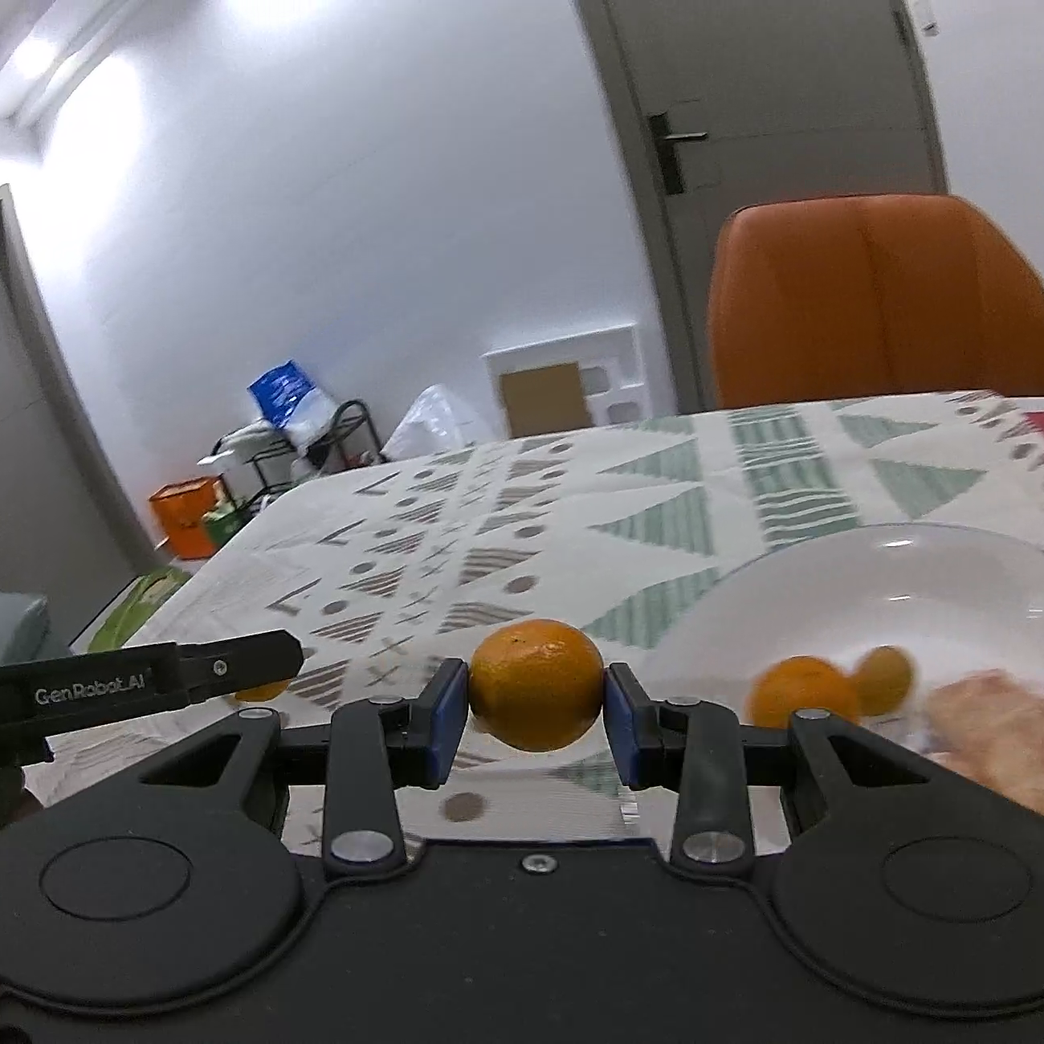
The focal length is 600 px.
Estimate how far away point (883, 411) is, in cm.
39.9
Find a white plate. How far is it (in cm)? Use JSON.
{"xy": [965, 600], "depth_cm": 20.3}
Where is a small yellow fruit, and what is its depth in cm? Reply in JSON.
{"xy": [885, 672], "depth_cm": 18.7}
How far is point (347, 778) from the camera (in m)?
0.069
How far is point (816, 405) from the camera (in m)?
0.440
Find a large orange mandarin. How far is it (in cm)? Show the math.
Location: (537, 672)
Opposite edges: (536, 619), (536, 751)
Apparent size = 751 − 619 = 132 px
True size ≈ 2.9 cm
Depth = focal length × true size / apparent size = 600 × 2.9 / 132 = 13.2 cm
